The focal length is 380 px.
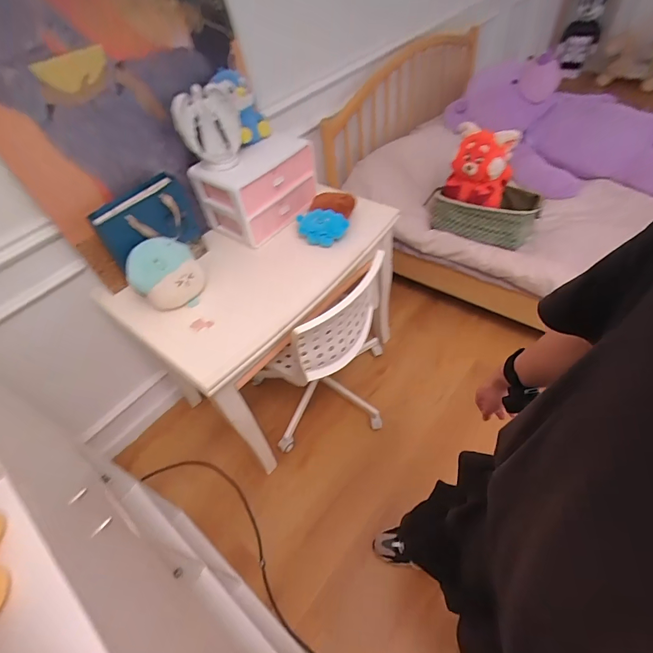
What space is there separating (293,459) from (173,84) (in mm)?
1422

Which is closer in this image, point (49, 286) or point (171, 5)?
point (171, 5)

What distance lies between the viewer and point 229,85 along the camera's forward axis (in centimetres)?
115.0

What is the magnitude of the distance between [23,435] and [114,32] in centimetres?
108.7

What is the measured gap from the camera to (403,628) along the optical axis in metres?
1.13

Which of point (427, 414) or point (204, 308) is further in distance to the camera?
point (427, 414)

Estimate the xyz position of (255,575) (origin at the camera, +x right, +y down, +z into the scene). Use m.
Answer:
(-0.253, 0.881, 1.332)

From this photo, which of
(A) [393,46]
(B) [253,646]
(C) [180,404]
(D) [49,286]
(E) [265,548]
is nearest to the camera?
(B) [253,646]

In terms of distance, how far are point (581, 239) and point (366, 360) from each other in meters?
1.08

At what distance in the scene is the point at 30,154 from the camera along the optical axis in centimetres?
95.0

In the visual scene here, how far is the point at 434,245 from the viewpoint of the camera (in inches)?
68.01

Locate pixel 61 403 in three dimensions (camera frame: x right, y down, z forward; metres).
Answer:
(-0.997, 0.291, 1.419)

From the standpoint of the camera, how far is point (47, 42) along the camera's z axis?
95.0 centimetres

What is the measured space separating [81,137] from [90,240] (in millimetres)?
287

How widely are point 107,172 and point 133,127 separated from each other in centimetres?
15.3

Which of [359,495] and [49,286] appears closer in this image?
[49,286]

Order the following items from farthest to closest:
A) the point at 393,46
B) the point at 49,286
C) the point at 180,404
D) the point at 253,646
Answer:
the point at 393,46 → the point at 180,404 → the point at 49,286 → the point at 253,646

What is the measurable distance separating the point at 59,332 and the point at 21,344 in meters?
0.12

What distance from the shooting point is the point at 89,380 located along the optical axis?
4.696ft

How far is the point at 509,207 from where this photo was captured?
153.3cm

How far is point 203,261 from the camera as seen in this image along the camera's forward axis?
47.43 inches

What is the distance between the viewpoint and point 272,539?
1.40m

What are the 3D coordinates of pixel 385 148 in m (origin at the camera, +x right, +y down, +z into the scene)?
(0.297, -0.890, 1.883)
